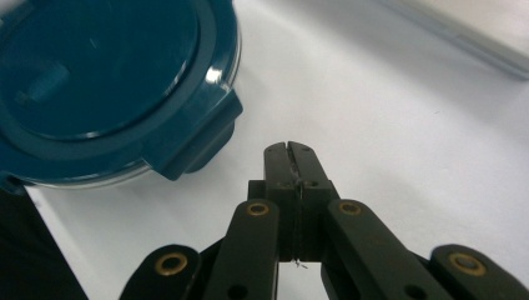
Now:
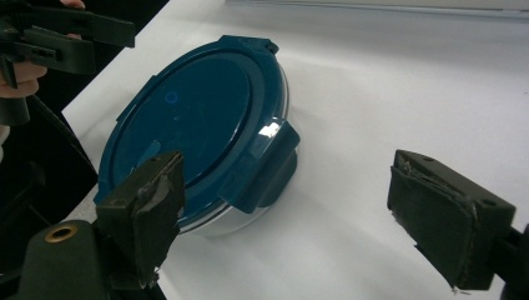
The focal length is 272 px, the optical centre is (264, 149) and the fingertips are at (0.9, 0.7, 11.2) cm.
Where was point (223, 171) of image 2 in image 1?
[152, 129]
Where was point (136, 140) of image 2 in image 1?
[30, 52]
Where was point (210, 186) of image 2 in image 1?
[132, 143]
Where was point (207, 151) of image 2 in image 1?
[134, 98]
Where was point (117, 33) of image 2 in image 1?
out of view
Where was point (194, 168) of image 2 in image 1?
[114, 114]
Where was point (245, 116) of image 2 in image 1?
[187, 67]
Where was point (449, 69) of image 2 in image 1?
[390, 69]
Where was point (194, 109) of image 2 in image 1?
[121, 35]
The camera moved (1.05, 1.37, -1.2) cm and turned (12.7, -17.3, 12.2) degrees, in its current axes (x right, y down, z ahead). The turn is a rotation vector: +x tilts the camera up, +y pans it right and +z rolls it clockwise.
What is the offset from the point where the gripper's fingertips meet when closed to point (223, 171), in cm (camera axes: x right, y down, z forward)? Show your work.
Match in image 1: (152, 129)
Lens distortion: small
Corrected for the turn = (152, 129) rotated by (-12.7, 17.3, -12.2) degrees = (243, 203)
Disparity in y = 203 − 171 = 32 px
Pixels from centre = 203 − 149 = 54 px
Depth = (focal length × move down − pixels from centre × move ahead) ÷ disparity = (272 × 1.37 − 54 × (-1.2)) ÷ 32 = (372.64 − (-64.8)) ÷ 32 = 437.44 ÷ 32 = 13.7 cm
Right of the camera = (x − centre x) × depth ÷ focal length = (223 − 264) × 13.7 ÷ 272 = -2.1 cm
Down from the camera = (y − centre y) × depth ÷ focal length = (171 − 149) × 13.7 ÷ 272 = 1.1 cm
From the fingertips = (right, down, depth) − fingertips = (-2.1, 1.1, 13.7) − (0.9, 0.7, 11.2) = (-3.0, 0.4, 2.5) cm
If I closed now, would that point be between the fingertips? no
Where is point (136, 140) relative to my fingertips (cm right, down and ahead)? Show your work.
Match in image 1: (30, 52)
Lens distortion: small
Corrected for the turn = (30, 52) rotated by (-12.7, 17.3, -12.2) degrees = (145, 160)
Disparity in y = 160 − 140 = 20 px
Pixels from centre = 160 − 149 = 11 px
Depth = (focal length × move down − pixels from centre × move ahead) ÷ disparity = (272 × 1.37 − 11 × (-1.2)) ÷ 20 = (372.64 − (-13.2)) ÷ 20 = 385.84 ÷ 20 = 19.3 cm
Right of the camera = (x − centre x) × depth ÷ focal length = (136 − 264) × 19.3 ÷ 272 = -9.1 cm
Down from the camera = (y − centre y) × depth ÷ focal length = (140 − 149) × 19.3 ÷ 272 = -0.6 cm
From the fingertips = (right, down, depth) − fingertips = (-9.1, -0.6, 19.3) − (0.9, 0.7, 11.2) = (-10.0, -1.3, 8.1) cm
If I closed now, would that point be between the fingertips? no
